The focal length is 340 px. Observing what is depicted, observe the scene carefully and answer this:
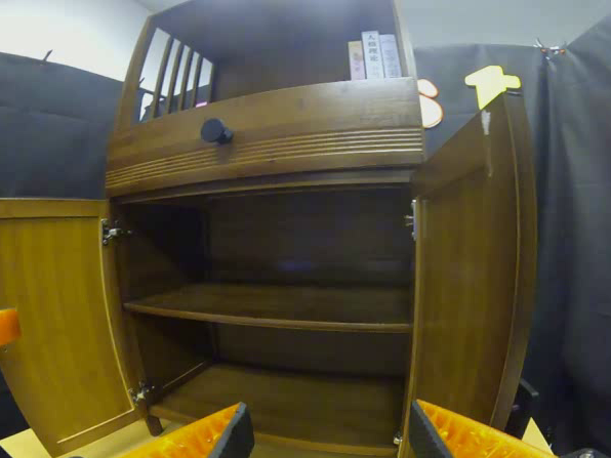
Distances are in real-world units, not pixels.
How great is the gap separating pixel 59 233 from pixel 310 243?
21.03 inches

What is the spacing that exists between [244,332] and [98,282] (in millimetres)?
438

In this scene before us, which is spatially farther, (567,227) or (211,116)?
(567,227)

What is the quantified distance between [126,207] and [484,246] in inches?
24.50

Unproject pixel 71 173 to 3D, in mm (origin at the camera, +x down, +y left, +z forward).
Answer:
(-312, 1050, 1182)

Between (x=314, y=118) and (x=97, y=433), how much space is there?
0.724 meters

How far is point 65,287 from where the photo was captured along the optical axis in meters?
0.439

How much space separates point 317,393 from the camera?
632 mm

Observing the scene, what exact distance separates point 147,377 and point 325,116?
2.166 feet

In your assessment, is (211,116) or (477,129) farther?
(211,116)

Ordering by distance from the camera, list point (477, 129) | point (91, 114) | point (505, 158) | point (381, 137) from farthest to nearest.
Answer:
point (91, 114) → point (381, 137) → point (477, 129) → point (505, 158)

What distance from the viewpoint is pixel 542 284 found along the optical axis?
2.696 feet

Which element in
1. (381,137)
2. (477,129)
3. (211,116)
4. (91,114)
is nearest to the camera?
(477,129)

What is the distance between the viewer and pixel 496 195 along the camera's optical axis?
5.50 inches

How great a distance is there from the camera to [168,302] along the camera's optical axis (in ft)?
1.833

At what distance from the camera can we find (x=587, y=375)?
1.643 feet

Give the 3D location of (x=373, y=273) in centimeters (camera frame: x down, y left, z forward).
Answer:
(11.1, -15.2, 71.4)

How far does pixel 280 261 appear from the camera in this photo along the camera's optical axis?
78.1 cm

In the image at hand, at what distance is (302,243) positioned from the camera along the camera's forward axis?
76.6 cm

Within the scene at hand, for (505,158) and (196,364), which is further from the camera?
(196,364)

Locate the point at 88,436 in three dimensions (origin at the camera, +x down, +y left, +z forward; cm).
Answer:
(41.4, 41.9, 38.7)

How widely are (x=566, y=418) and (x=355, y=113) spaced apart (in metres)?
1.040

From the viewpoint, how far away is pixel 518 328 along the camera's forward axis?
116 millimetres
